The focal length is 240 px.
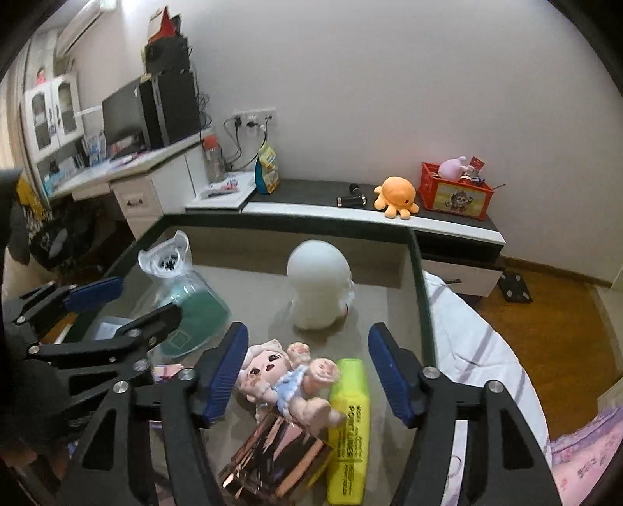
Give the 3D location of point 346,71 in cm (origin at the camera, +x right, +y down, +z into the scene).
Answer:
(17.5, -85.9, 78.4)

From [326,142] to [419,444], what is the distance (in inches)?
46.63

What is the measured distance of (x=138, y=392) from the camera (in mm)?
63

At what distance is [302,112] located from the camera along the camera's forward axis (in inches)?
37.81

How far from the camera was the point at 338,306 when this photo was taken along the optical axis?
0.176 m

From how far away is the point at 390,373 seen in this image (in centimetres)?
8.4

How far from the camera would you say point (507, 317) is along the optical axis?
924mm

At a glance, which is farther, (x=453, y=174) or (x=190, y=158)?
(x=190, y=158)

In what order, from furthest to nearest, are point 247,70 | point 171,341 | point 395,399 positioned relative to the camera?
point 247,70 > point 171,341 > point 395,399

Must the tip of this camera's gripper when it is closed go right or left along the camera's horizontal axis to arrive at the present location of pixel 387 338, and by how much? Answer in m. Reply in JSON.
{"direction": "right", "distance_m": 0.034}

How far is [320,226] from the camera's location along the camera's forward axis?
0.222 m

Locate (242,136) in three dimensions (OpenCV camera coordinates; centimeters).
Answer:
(-32.9, -66.9, 107.4)

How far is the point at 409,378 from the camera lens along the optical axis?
73mm

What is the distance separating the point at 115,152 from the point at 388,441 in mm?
2014

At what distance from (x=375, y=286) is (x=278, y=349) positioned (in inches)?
4.69

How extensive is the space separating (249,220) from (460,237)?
2.918ft

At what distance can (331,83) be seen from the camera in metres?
0.840

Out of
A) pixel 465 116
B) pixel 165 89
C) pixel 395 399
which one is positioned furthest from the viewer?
pixel 465 116

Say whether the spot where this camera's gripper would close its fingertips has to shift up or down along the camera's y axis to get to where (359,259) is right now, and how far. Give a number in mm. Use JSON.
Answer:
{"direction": "up", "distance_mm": 43}

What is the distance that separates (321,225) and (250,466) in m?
0.196

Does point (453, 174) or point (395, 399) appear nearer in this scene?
point (395, 399)

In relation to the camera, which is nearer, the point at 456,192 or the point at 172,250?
the point at 172,250

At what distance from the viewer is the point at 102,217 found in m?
1.590

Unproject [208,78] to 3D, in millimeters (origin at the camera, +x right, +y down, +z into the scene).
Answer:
(-503, -968, 878)

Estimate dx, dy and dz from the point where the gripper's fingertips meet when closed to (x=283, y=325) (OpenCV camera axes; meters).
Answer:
(-0.020, 0.012, 0.064)

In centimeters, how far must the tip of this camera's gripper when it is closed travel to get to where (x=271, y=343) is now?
3.1

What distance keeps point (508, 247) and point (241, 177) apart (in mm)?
1662
